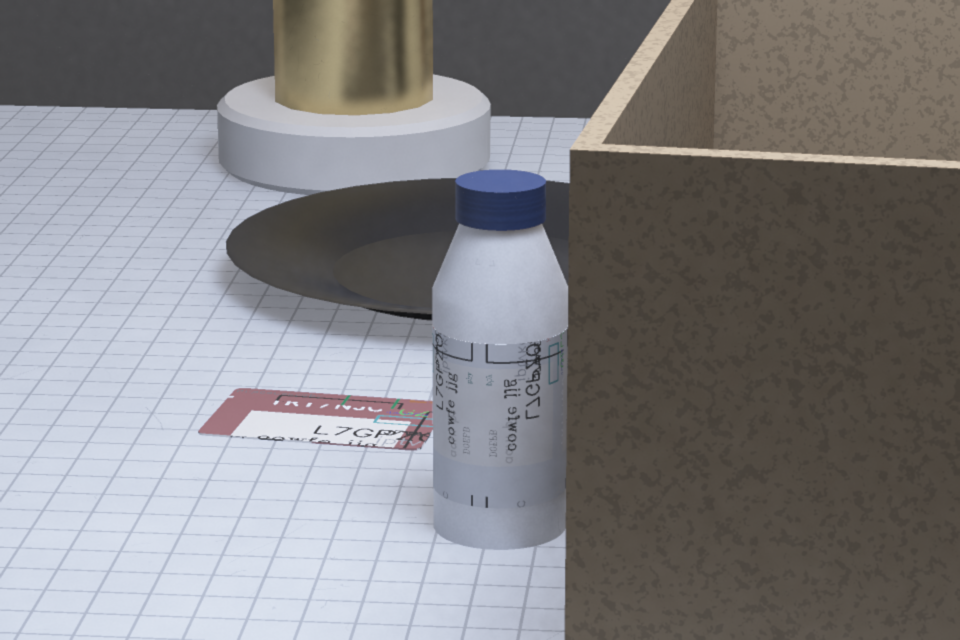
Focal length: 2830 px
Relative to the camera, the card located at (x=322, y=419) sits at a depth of 107 cm.
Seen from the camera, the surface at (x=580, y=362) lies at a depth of 80 cm.
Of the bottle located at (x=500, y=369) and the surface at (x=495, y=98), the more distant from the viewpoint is the surface at (x=495, y=98).
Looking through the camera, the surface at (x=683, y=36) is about 96 cm away.
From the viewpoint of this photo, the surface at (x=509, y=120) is 154 cm away.
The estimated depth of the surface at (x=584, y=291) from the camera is 79 cm.
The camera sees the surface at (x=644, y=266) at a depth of 79 cm.
